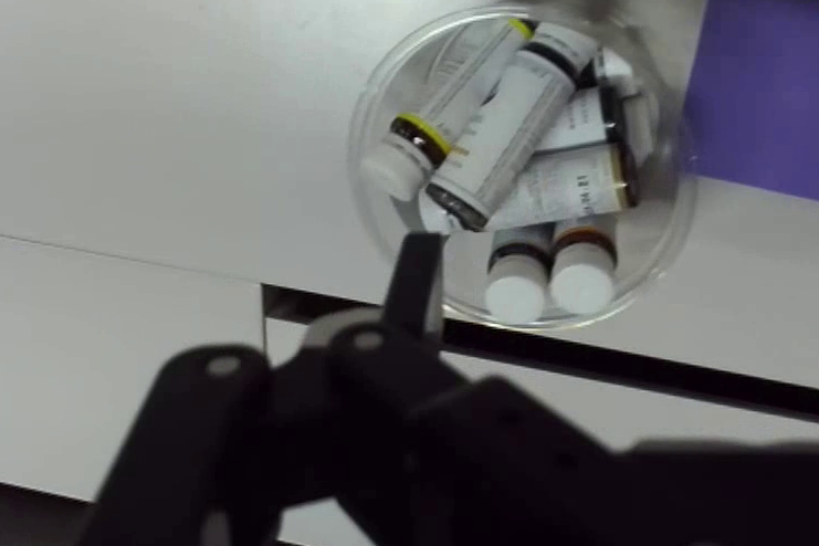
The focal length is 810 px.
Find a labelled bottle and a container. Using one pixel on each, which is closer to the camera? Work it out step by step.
Labelled bottle: at (402, 161), depth ≈ 27.4 cm
Container: at (653, 224), depth ≈ 35.0 cm
Compare the depths: 27.4 < 35.0
Closer to the camera: labelled bottle
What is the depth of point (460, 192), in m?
0.267
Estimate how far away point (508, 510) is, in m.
0.082
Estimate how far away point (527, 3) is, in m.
0.315
